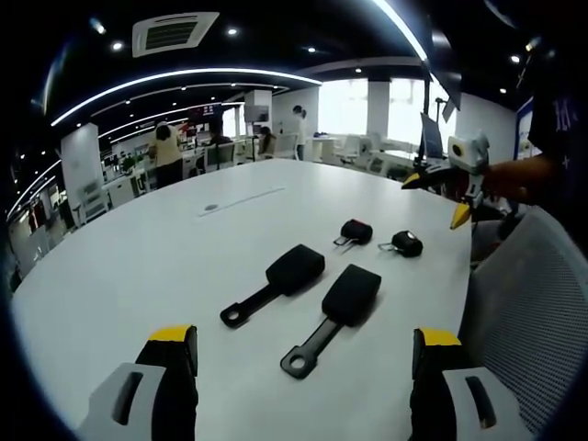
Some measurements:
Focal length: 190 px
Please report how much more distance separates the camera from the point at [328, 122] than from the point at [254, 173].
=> 3221 millimeters
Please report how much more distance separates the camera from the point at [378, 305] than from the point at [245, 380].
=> 82 millimeters
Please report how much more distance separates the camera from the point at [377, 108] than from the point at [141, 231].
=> 2728 millimeters
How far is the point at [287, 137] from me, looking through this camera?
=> 2762 millimeters
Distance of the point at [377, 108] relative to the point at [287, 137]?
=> 2065 millimeters
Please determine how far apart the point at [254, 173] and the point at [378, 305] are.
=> 783 millimeters
